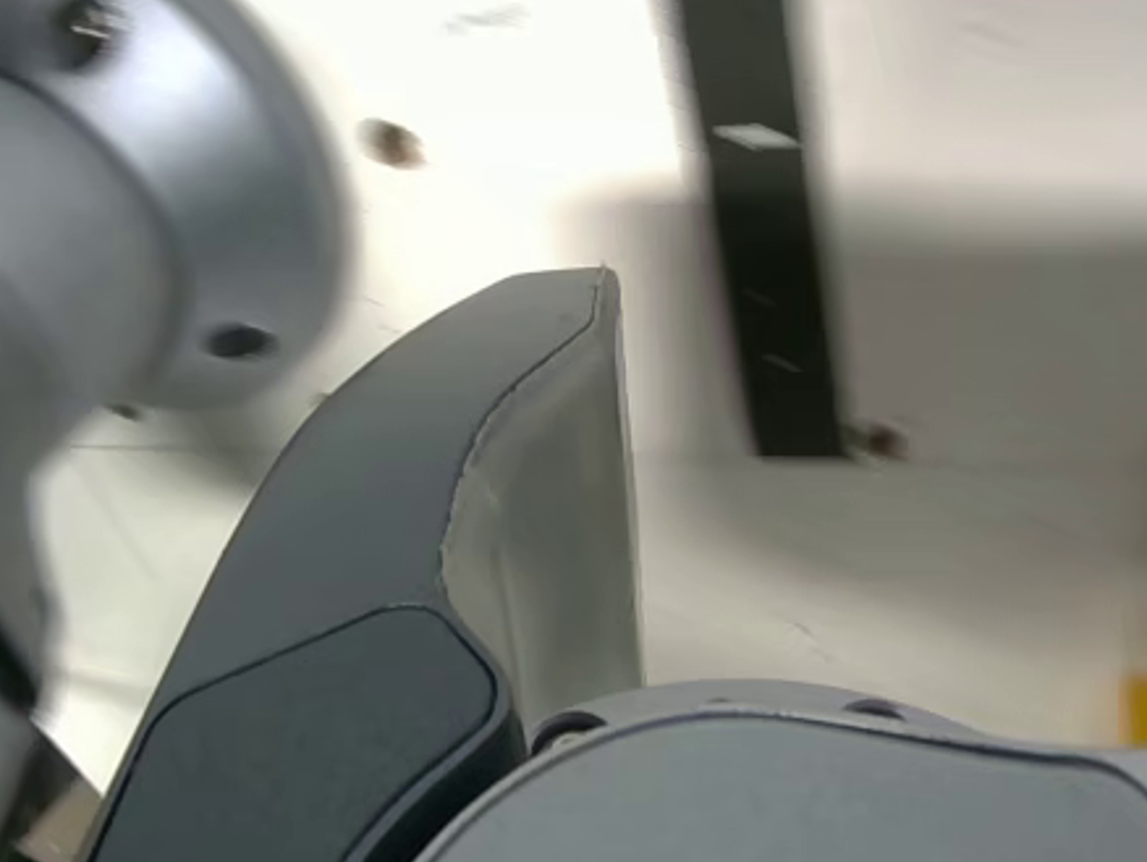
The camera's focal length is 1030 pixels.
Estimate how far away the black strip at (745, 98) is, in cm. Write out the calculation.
Physical span: about 1.6 cm
Edge pixels: (695, 106), (796, 92)
Span in pixels = sqrt((796 - 695)^2 + (106 - 92)^2) = 102 px
Distance from the camera = focal length * physical span / span in pixels = 1030 * 1.6 / 102 = 16.2 cm
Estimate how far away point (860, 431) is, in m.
0.19
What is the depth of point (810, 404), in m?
0.19
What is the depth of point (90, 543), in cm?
28.4
